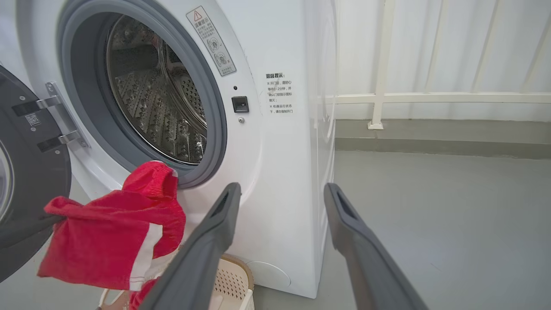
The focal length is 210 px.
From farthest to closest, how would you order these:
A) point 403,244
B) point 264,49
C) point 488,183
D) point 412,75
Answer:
point 412,75 → point 488,183 → point 403,244 → point 264,49

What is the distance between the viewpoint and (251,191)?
13.35 inches

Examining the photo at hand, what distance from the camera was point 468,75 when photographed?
0.875m

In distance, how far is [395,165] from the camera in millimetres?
888

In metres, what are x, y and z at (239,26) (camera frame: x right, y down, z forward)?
(-0.038, -0.135, 0.219)

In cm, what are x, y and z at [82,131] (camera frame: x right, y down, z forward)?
(-40.2, -4.7, 42.6)

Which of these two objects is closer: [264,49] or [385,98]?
[264,49]

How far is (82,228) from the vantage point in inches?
9.24

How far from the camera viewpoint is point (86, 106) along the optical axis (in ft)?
1.294

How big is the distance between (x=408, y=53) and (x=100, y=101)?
43.62 inches

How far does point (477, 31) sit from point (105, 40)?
1.232 m

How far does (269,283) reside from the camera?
0.469 m

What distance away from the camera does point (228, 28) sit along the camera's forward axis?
9.30 inches

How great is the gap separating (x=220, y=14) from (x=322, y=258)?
20.83 inches

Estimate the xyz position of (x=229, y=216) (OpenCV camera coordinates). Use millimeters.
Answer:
(-17, 24, 81)

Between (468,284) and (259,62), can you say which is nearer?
(259,62)

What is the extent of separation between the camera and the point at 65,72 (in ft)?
1.158

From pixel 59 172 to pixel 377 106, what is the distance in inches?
43.54

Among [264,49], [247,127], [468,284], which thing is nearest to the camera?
[264,49]

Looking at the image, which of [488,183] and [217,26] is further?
[488,183]

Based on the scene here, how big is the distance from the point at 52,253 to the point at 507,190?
1.140 m

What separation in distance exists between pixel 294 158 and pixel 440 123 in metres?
1.095

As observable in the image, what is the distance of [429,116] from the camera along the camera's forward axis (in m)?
1.061
